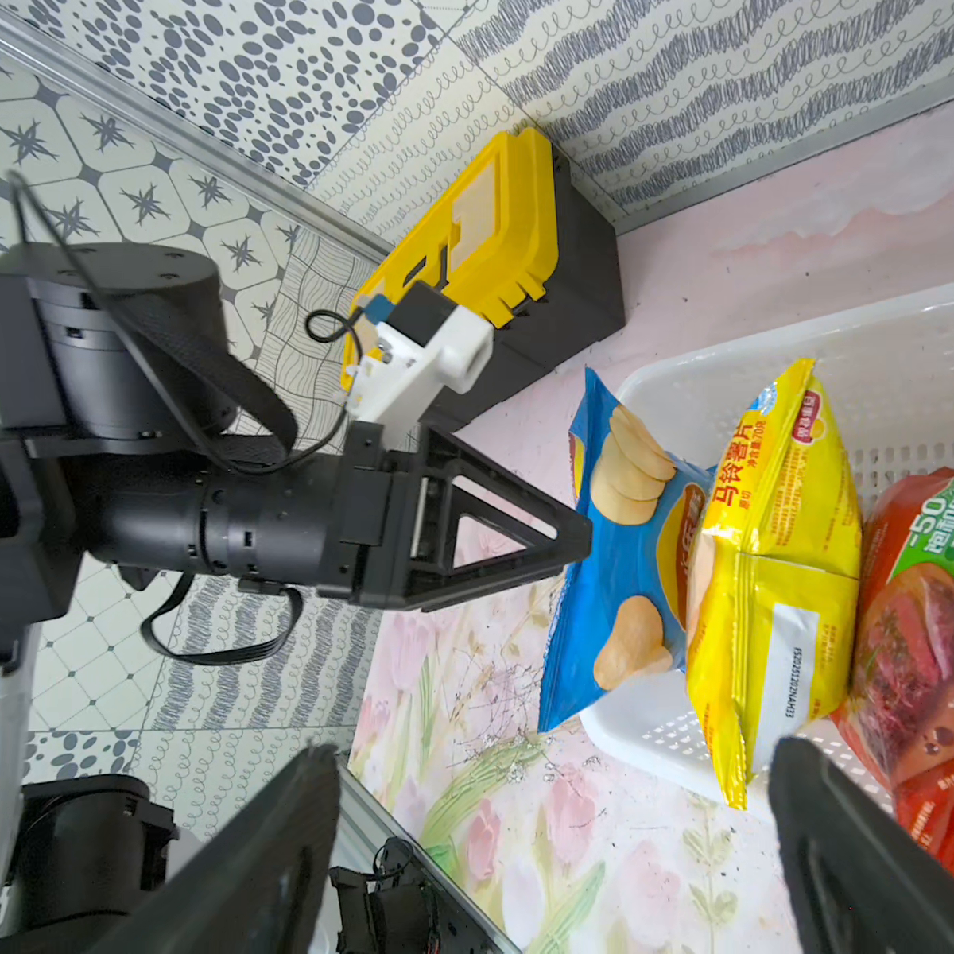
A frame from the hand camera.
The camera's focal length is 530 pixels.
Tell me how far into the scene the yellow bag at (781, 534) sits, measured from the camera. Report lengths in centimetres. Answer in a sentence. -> The distance between the lens and the yellow bag at (781, 534) is 23.4 cm.
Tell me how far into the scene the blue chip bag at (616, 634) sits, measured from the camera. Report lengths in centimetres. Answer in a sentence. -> The distance between the lens and the blue chip bag at (616, 634) is 25.9 cm.
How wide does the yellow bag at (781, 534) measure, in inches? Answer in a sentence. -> The physical width of the yellow bag at (781, 534) comes out to 2.8 in.
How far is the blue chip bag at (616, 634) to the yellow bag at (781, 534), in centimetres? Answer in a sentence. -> A string stretched from the blue chip bag at (616, 634) to the yellow bag at (781, 534) would measure 8.8 cm.
